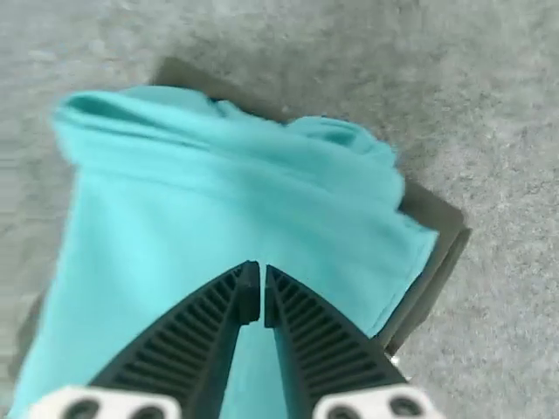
depth at the spot at (x=445, y=197) ... 235 mm
the spot at (x=469, y=122) z distance from camera ... 232 mm
the spot at (x=546, y=36) depth ... 228 mm
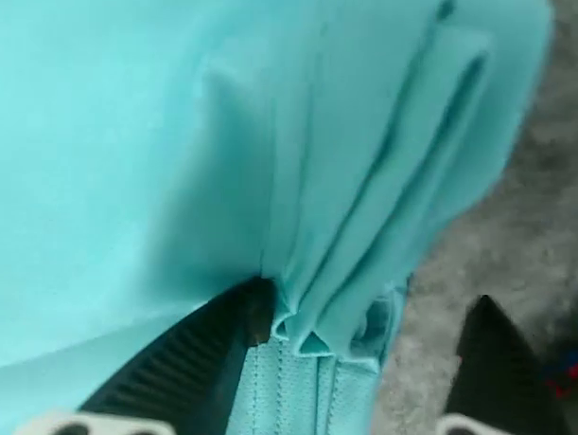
depth at the spot at (x=211, y=353) ... 96 mm
the spot at (x=131, y=371) z distance from camera ... 88 mm
the spot at (x=135, y=427) depth ... 71 mm
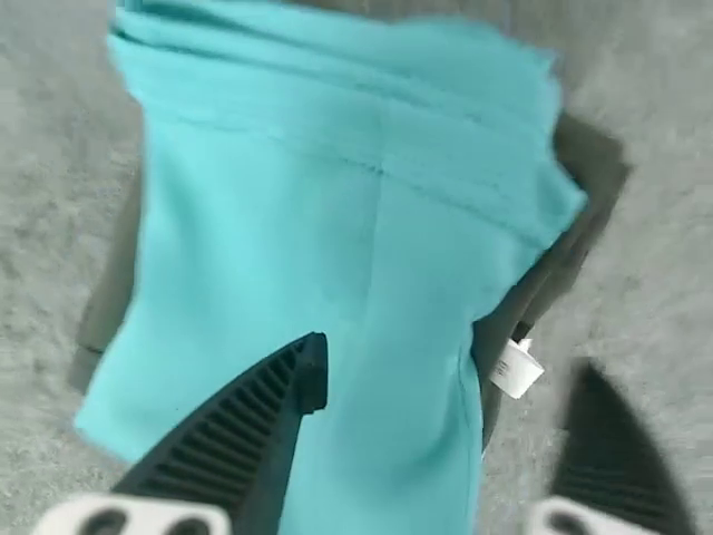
depth at the spot at (x=352, y=50) ... 161 mm
the spot at (x=266, y=448) z distance from camera ... 91 mm
the spot at (x=624, y=252) depth ... 240 mm
